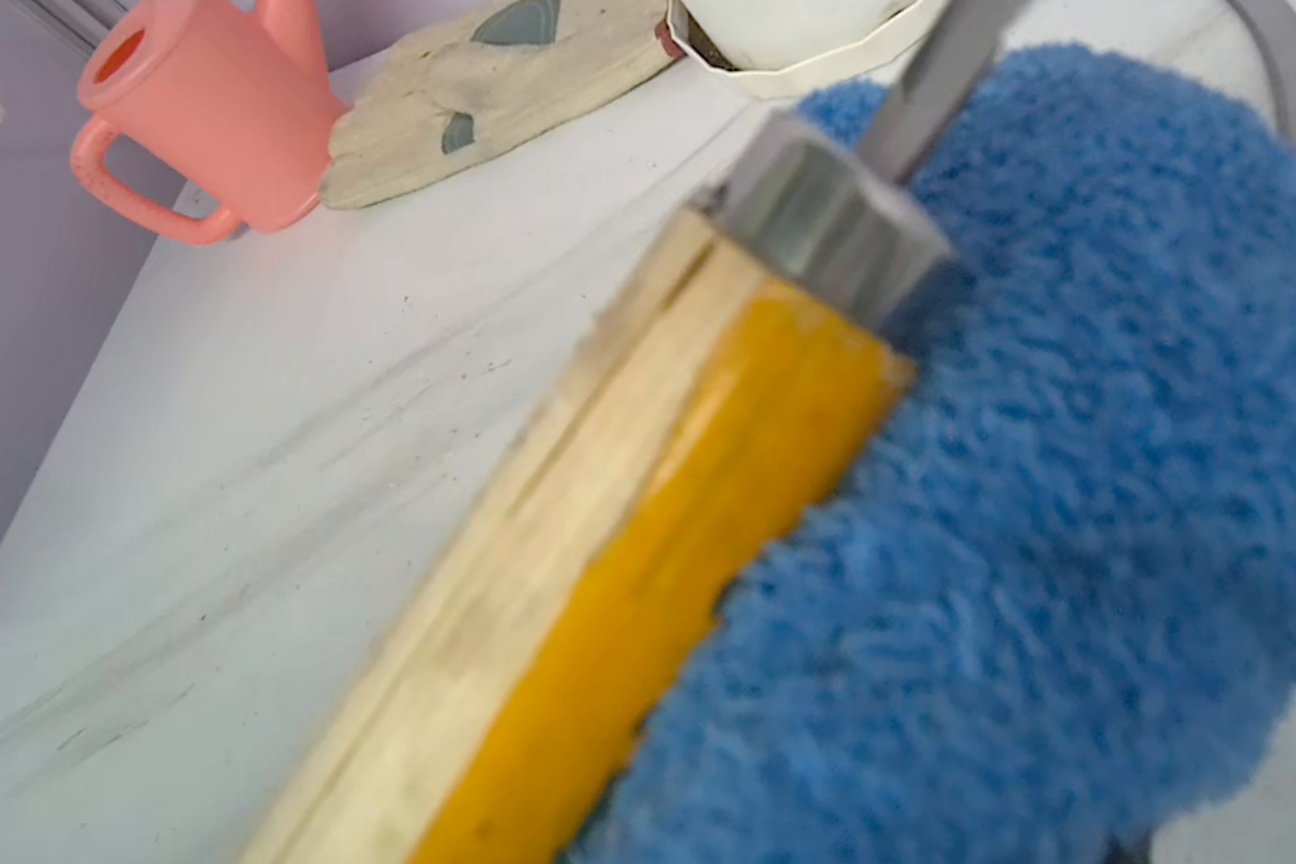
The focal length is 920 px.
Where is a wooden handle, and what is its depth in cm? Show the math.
Position in the image: (713, 412)
Opposite edges: (359, 680), (579, 829)
Size in pixels = √((579 - 359)² + (829 - 680)²) = 266 px
Real size ≈ 1.7 cm
Distance from the camera = focal length × real size / size in pixels = 920 × 1.7 / 266 = 5.9 cm
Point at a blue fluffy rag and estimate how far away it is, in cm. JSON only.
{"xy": [1133, 521], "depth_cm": 5.8}
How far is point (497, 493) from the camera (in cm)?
6.8
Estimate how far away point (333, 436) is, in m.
0.449
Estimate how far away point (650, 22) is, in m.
0.473
